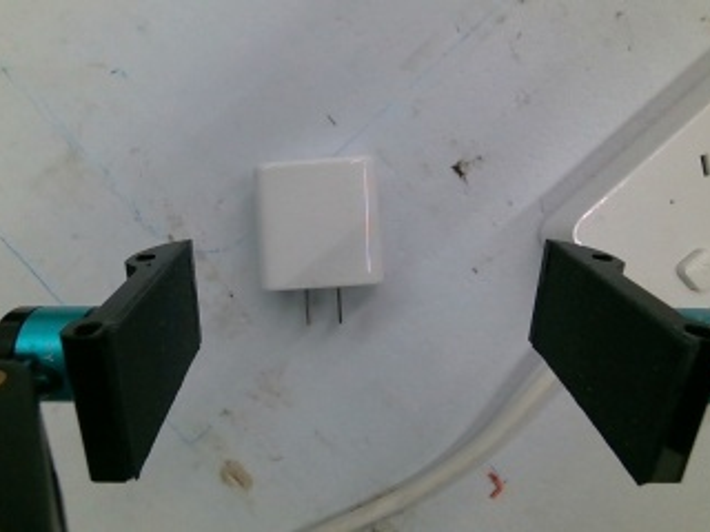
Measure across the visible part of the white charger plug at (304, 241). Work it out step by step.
Real size: about 4.7 cm
Edge pixels: (260, 245), (378, 237)
Size in pixels = sqrt((378 - 260)^2 + (245 - 237)^2) = 118 px
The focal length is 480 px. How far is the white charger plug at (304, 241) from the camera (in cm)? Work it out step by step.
Distance from the camera = focal length * real size / size in pixels = 480 * 4.7 / 118 = 19.1 cm
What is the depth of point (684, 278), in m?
0.171
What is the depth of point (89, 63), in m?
0.209
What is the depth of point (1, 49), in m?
0.211
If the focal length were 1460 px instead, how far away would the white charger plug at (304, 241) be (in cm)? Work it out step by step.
Distance from the camera = focal length * real size / size in pixels = 1460 * 4.7 / 118 = 58.2 cm
